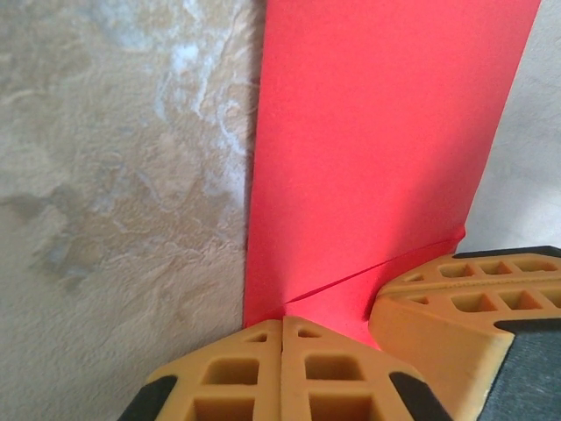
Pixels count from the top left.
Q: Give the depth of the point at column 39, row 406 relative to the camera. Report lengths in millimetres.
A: 63 mm
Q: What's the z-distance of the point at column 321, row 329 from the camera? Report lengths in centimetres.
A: 8.2 cm
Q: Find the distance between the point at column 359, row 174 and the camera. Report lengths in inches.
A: 3.4 in
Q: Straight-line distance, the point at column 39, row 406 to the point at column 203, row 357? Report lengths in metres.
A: 0.030 m
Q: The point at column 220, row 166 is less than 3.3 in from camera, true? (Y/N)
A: Y
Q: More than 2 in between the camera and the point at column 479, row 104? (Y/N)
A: Y
